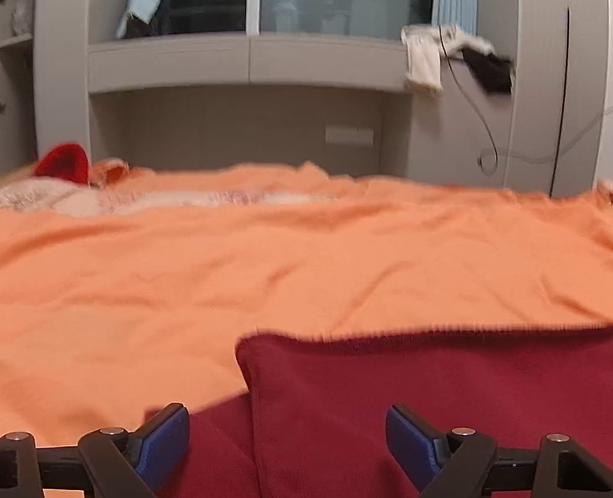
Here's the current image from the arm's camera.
Can you tell me whether the orange bedspread near (179,279) or pixel (158,204) is closer to the camera?
Answer:
orange bedspread near (179,279)
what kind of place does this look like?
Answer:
it looks like a bedroom, with built-in cabinets behind the bed.
Depth comparison between pixel (586,62) and pixel (200,291): which is farther?
Answer:
pixel (586,62)
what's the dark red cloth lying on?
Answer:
the orange bedspread
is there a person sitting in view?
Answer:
no, nobody's in view
what is distance of pixel (51,390) to the camera
[m]
Answer:
0.22
Which is nearer to the camera, would you say: pixel (294,110) or pixel (495,180)?
Answer:
pixel (495,180)
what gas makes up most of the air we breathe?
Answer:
nitrogen
